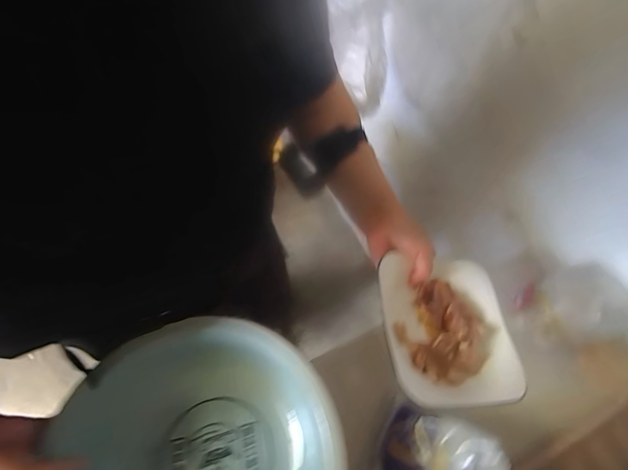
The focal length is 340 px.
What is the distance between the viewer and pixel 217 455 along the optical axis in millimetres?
426

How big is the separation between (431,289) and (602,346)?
29.4 cm

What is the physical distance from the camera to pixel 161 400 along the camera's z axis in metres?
0.453

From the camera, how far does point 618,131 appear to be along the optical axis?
0.399m

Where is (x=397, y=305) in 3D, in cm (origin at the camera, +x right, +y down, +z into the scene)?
(9.3, 7.9, 38.0)

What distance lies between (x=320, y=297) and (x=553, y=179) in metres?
0.824

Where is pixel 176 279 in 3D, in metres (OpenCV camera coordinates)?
(-0.170, 0.055, 0.423)

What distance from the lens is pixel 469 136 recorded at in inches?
23.16

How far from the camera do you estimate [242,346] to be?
437 mm

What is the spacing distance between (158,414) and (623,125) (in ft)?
2.170

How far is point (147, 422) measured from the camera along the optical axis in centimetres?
42.7

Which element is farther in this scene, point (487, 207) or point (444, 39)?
point (487, 207)

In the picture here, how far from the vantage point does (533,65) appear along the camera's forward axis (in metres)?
0.462

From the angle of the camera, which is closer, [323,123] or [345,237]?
[323,123]

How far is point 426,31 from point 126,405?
2.107 feet

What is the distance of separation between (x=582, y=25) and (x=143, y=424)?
2.311 feet

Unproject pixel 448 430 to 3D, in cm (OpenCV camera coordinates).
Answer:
(16.2, 23.5, 41.1)

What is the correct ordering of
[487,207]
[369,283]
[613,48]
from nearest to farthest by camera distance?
[613,48]
[487,207]
[369,283]

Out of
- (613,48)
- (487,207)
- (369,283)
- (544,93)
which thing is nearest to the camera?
(613,48)

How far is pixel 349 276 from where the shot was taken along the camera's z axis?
123.4cm

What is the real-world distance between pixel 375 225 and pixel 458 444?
0.895 ft

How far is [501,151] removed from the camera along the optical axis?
555mm

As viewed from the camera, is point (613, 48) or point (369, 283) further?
point (369, 283)
